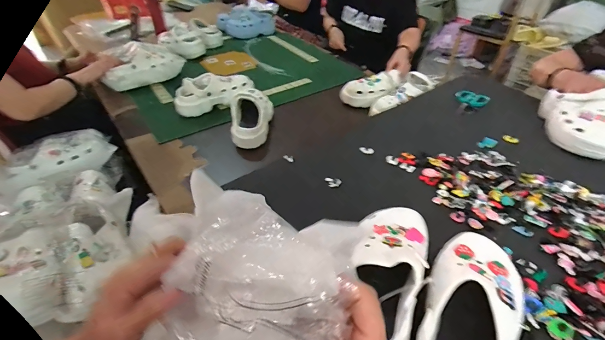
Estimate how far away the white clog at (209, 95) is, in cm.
104.8
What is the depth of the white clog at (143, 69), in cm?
114.6
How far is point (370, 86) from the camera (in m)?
1.041
